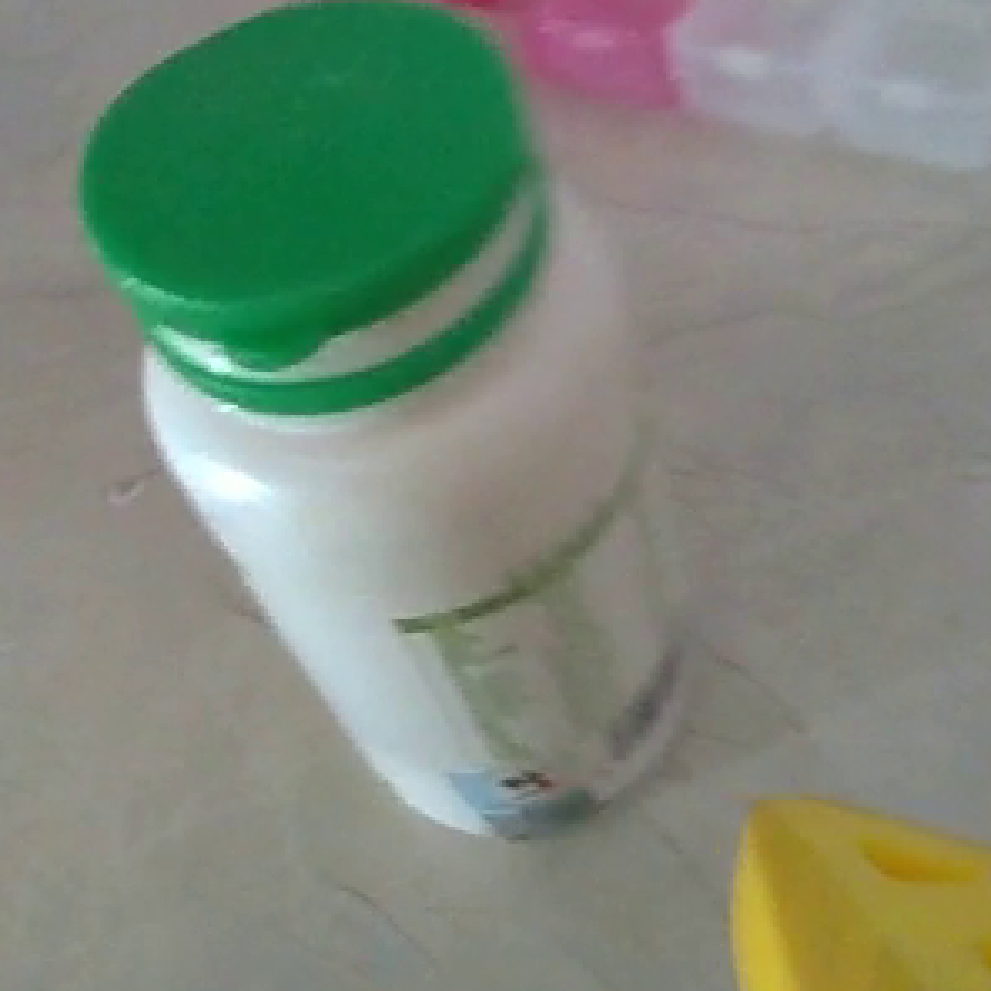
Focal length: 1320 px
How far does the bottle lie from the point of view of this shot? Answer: around 0.102 meters
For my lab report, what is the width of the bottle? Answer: around 0.045 meters
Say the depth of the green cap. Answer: around 0.109 meters
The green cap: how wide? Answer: around 0.036 meters
